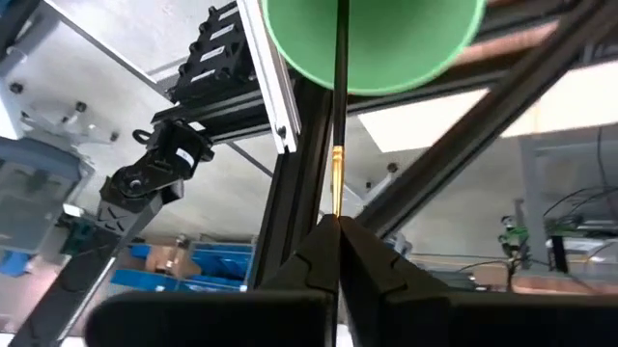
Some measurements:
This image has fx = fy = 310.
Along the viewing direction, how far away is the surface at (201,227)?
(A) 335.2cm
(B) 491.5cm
(B)
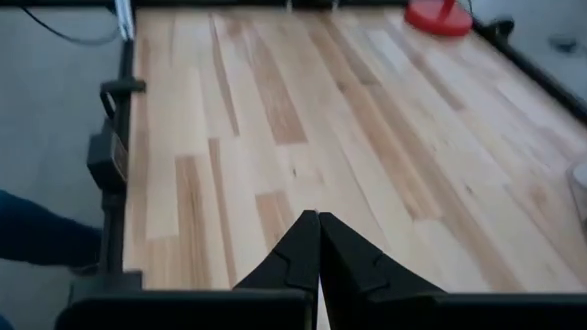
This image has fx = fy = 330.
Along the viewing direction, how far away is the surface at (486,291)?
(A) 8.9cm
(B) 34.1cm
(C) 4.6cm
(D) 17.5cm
(B)
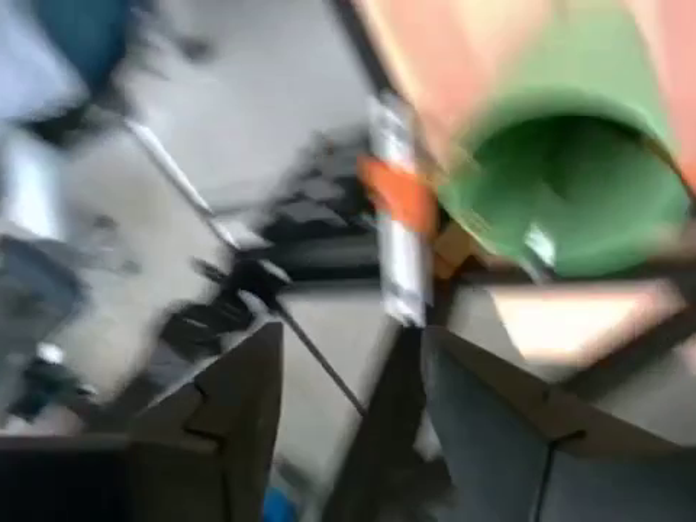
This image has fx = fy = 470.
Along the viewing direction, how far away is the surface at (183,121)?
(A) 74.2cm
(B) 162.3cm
(B)
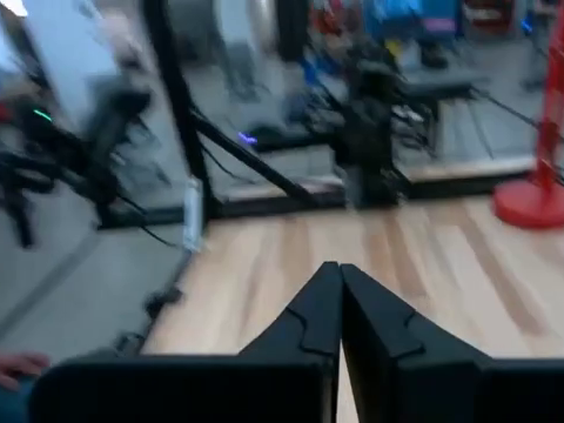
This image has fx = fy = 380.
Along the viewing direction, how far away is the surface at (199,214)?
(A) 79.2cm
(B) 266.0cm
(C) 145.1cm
(A)
